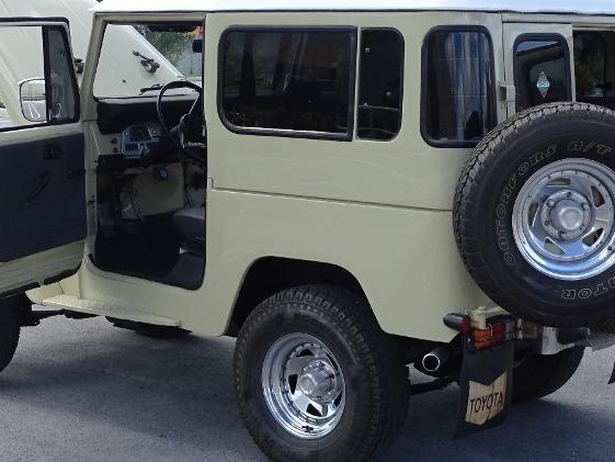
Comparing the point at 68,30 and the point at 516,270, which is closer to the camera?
the point at 516,270

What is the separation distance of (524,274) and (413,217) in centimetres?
54

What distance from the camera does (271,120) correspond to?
230 inches

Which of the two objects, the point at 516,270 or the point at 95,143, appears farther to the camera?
the point at 95,143

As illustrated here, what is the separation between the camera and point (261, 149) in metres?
5.86

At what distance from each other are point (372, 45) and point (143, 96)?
2009 millimetres

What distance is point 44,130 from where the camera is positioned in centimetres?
644

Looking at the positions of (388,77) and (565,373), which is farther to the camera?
(565,373)

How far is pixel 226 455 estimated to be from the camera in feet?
19.7

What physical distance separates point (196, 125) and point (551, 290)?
2.35m

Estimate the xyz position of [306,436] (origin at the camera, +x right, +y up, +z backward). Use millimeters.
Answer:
(-5, -933, -5752)

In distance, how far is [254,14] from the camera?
5.82 meters

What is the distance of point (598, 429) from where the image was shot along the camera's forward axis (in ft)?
21.3

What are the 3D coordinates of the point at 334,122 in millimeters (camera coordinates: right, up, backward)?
(122, 483, -5640)

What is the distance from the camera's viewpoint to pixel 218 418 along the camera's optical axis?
661cm

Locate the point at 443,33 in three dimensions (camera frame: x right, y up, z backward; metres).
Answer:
(0.56, 0.82, -5.27)

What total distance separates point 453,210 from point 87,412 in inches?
100

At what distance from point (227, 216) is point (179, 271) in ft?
1.89

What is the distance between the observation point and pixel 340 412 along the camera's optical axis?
5.67 metres

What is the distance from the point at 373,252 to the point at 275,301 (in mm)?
565

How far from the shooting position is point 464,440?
249 inches
